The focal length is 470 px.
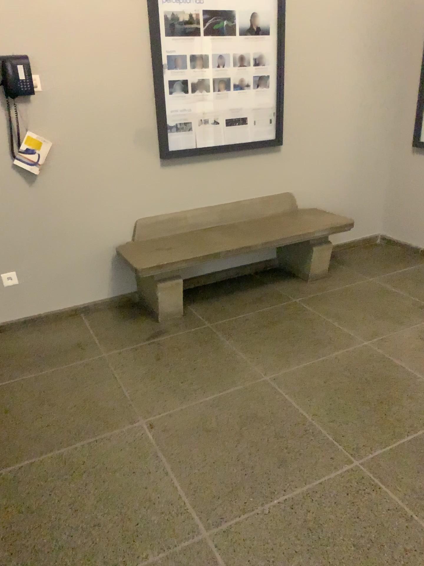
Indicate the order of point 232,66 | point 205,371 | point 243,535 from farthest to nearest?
point 232,66
point 205,371
point 243,535

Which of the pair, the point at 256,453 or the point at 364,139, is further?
the point at 364,139

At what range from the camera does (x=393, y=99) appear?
389 cm

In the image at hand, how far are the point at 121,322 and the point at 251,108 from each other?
1.78 m

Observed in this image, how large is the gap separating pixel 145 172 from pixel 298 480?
85.5 inches

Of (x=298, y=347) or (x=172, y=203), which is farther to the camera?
(x=172, y=203)

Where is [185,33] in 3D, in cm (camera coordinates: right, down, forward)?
(-16, -155, 300)

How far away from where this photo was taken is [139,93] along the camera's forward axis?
3.00 meters

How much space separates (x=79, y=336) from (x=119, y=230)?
2.54ft

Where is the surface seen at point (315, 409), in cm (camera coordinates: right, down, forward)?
(50, 63, 223)

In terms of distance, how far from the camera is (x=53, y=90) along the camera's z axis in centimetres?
277

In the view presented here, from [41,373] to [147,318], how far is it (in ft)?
2.67

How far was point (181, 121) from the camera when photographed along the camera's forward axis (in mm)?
3186

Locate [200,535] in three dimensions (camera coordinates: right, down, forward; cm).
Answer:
(-4, 90, 164)

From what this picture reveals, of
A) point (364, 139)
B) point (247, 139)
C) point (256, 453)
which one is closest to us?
point (256, 453)

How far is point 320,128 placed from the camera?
12.1 feet

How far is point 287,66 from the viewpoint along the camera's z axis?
3393mm

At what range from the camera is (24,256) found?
3.01m

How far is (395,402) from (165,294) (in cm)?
154

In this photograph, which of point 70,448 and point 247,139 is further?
point 247,139

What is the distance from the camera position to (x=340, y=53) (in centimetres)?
356

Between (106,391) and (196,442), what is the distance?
63cm

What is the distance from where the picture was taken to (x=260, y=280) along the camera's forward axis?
3654mm
